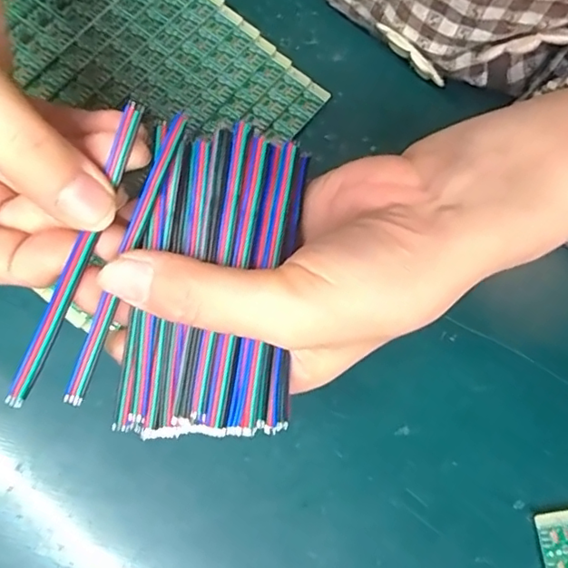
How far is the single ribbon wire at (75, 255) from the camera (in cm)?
17.2
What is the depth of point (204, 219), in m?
0.17
